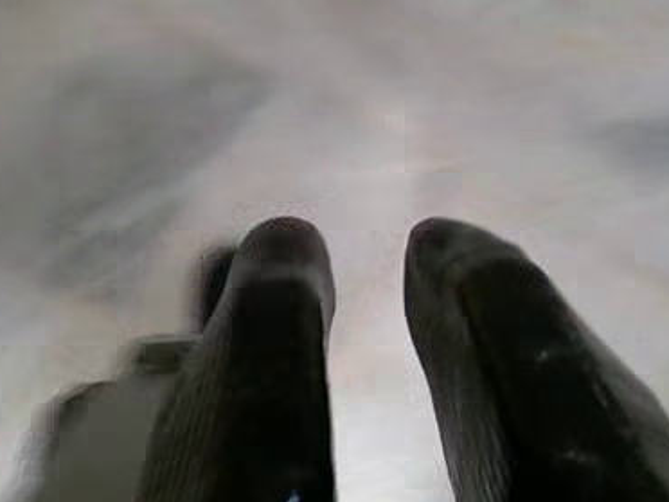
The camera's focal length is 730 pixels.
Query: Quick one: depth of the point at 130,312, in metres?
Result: 0.636 metres
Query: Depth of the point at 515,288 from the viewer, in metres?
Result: 0.075 metres
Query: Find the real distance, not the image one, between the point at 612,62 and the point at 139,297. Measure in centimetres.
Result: 49.9 centimetres
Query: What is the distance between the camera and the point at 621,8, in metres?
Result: 0.714 metres
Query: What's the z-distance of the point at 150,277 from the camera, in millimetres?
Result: 636 millimetres
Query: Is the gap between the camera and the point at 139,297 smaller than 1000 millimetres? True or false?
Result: True
